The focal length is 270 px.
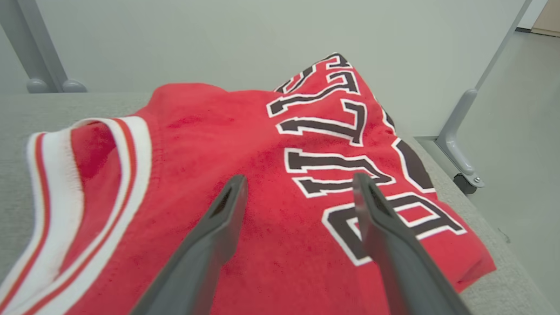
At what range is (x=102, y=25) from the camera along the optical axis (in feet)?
1.526

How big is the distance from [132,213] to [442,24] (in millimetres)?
675

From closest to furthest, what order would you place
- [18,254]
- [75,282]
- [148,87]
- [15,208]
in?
[75,282]
[18,254]
[15,208]
[148,87]

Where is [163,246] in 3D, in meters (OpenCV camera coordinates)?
(-0.047, 0.036, 0.108)

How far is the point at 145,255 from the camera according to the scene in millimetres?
105

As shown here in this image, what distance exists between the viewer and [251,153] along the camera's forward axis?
141mm

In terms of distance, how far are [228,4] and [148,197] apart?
1.494 ft

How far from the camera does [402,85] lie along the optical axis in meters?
0.644

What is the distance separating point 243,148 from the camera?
145 mm

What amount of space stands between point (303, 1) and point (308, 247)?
492mm

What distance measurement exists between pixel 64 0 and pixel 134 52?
123 millimetres

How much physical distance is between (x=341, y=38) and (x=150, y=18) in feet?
1.184

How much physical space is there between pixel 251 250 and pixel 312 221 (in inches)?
1.24

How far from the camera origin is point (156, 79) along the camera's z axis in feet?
1.777

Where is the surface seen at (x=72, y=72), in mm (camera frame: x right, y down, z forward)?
(-396, -163, 511)

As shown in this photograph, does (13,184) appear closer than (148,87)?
Yes

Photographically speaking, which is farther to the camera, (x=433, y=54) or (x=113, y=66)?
(x=433, y=54)

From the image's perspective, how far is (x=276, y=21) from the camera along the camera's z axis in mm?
503

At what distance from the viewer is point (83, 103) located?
269mm

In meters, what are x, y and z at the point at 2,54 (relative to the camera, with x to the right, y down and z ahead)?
(-0.505, -0.189, 0.476)

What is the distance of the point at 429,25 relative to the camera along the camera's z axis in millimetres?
551

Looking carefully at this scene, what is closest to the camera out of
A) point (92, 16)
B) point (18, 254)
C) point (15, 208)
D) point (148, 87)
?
point (18, 254)

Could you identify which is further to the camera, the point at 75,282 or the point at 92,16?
the point at 92,16
